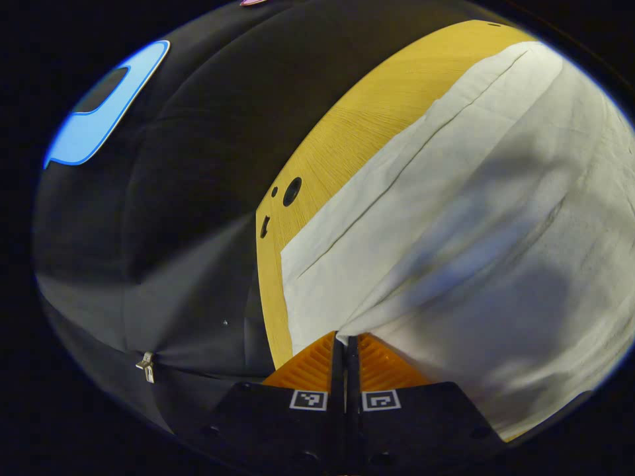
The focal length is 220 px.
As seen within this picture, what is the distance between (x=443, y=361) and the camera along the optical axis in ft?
0.271

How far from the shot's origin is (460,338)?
0.082 m

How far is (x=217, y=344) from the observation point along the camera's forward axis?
45.9cm

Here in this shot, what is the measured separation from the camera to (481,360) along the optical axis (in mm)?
65

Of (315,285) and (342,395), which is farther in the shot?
(315,285)

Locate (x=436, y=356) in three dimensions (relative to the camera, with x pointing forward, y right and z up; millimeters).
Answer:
(88, 64, -77)

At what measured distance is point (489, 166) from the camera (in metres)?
0.092

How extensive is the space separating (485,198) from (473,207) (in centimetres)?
1.1

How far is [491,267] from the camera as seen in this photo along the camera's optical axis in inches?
3.26

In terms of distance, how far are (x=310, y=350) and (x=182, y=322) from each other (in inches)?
20.75

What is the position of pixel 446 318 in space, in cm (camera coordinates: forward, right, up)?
(9.5, 7.1, -5.2)

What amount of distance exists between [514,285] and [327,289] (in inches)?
6.26

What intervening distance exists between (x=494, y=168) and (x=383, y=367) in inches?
5.70

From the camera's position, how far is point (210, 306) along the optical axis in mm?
500

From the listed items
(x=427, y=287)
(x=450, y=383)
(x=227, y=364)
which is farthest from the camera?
(x=227, y=364)

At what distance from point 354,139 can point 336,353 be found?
301 millimetres

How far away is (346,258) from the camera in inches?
7.44

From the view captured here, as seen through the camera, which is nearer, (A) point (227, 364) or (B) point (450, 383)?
(B) point (450, 383)

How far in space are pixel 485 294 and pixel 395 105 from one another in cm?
28.5

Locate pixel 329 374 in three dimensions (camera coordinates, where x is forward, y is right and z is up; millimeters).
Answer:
(83, 3, -75)

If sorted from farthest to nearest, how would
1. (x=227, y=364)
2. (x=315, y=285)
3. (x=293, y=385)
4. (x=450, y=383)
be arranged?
(x=227, y=364), (x=315, y=285), (x=293, y=385), (x=450, y=383)

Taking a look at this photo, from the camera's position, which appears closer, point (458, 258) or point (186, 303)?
point (458, 258)

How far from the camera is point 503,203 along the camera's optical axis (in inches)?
3.24
